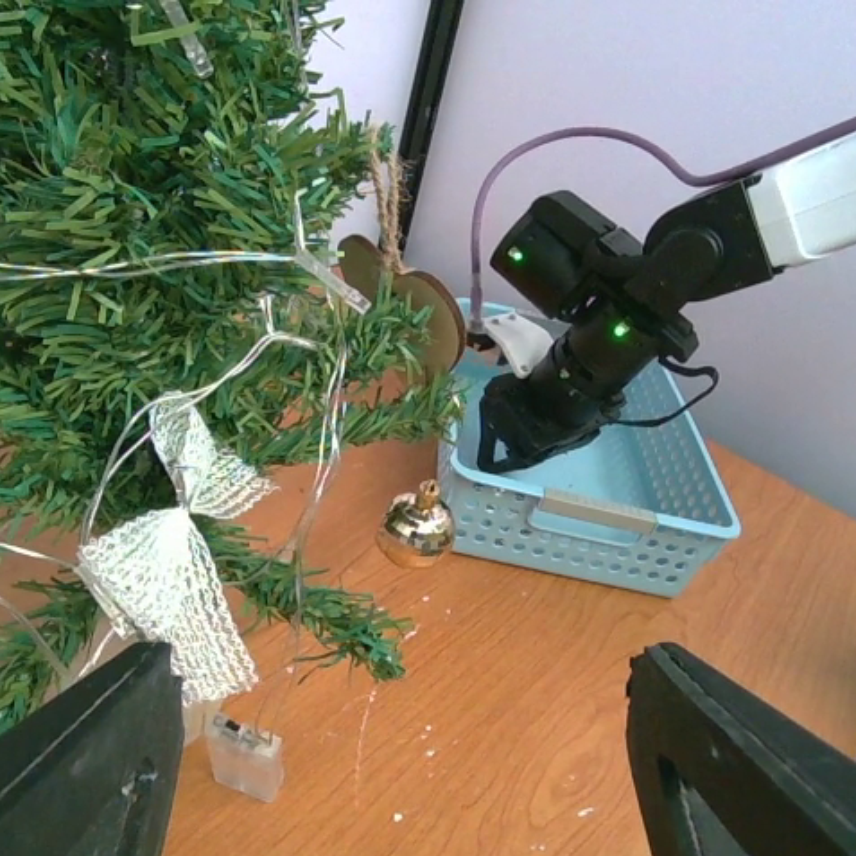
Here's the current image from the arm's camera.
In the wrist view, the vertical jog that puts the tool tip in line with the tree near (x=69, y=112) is 7.1 centimetres up.
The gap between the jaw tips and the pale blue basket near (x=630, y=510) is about 41.2 centimetres.
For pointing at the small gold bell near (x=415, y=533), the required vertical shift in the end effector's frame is down.
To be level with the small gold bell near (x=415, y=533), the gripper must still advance 20.8 centimetres.
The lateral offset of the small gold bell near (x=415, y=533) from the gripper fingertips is 0.5 centimetres right.
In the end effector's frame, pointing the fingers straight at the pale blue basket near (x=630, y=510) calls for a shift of 15.4 centimetres right and 17.5 centimetres down.
